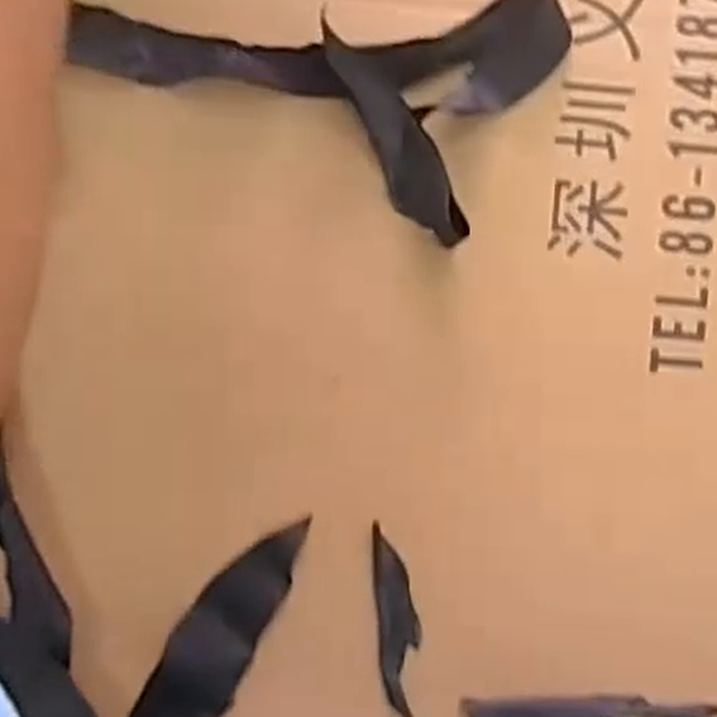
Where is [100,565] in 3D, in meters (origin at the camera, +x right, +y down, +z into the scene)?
(-0.087, 0.073, 0.356)

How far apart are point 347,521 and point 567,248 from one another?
0.127 m

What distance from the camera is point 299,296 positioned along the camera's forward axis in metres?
0.361

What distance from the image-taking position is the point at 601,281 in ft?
1.165

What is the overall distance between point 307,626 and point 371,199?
154mm

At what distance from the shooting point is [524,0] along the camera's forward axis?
0.359 meters

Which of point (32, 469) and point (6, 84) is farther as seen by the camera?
point (32, 469)

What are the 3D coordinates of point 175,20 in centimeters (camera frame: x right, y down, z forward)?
(-6.4, -12.1, 38.1)

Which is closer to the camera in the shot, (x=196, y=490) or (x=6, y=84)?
(x=6, y=84)

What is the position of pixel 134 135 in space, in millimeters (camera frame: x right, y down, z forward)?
(-75, -76, 362)

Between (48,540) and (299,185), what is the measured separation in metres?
0.152

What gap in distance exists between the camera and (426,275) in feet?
1.181

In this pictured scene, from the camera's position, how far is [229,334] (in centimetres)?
35.8

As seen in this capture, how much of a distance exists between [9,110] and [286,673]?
0.199m

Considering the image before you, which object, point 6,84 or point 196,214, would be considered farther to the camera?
point 196,214

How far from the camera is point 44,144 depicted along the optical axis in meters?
0.301

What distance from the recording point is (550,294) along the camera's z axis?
358 millimetres

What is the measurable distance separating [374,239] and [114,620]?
162 mm

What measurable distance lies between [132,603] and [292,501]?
0.065m

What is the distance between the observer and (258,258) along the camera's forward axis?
14.18 inches

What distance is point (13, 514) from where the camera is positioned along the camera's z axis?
36.1 centimetres
